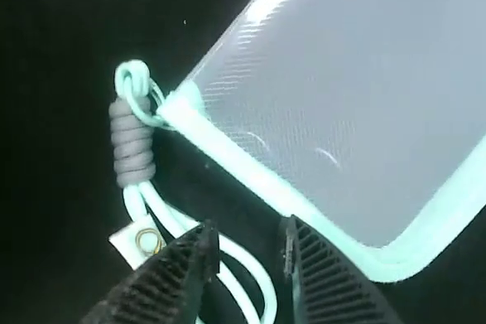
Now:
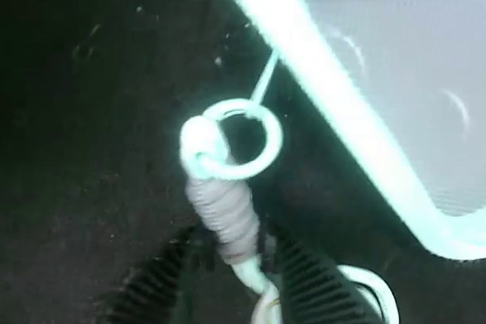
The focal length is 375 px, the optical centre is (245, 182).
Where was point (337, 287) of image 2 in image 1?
on the gripper
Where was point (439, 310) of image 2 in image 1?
out of view
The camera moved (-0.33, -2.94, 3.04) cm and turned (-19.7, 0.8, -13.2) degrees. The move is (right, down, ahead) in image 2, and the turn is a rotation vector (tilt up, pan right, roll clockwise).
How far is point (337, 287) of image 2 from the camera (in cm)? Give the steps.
In image 1: it moves with the camera, so can't triangulate
Depth by eye ≈ 9.8 cm
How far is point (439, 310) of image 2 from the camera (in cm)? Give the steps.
In image 1: out of view, so can't triangulate
Depth by eye ≈ 16.3 cm
